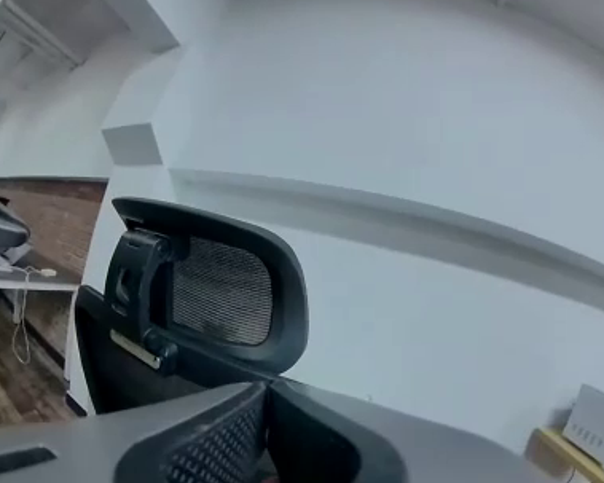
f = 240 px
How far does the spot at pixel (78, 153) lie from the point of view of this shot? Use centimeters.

134.2 centimetres

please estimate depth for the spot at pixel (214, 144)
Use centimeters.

103.9 centimetres

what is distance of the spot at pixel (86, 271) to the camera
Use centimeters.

102.1 centimetres

